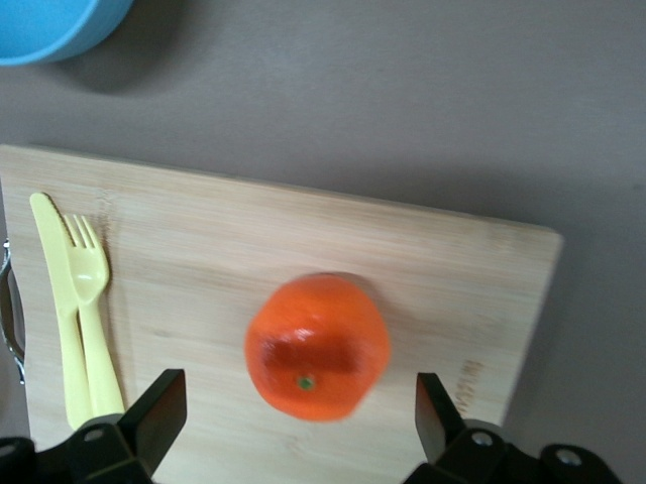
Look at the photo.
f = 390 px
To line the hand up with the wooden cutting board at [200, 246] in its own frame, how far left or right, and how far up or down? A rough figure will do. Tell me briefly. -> It's 7 cm to the left and 6 cm up.
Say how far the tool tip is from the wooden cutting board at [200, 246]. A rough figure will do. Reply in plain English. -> Straight-line range from the fingertips to the wooden cutting board at [200, 246]: 11 cm.
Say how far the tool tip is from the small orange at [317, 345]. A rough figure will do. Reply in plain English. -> Straight-line range from the fingertips to the small orange at [317, 345]: 3 cm.
